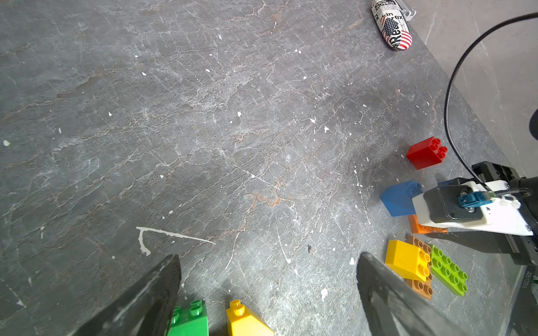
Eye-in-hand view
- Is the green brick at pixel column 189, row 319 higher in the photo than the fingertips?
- No.
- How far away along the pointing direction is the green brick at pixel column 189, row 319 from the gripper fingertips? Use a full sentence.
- The axial distance from the jaws to the green brick at pixel column 189, row 319 is 0.010 m.
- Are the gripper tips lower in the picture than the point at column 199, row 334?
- No.
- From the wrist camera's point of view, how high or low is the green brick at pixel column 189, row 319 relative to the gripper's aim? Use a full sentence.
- In the wrist view, the vertical jog that puts the tool tip in line with the green brick at pixel column 189, row 319 is 0.067 m down.
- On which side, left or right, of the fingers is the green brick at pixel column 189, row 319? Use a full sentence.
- To grasp the green brick at pixel column 189, row 319, the jaws have to slide left.
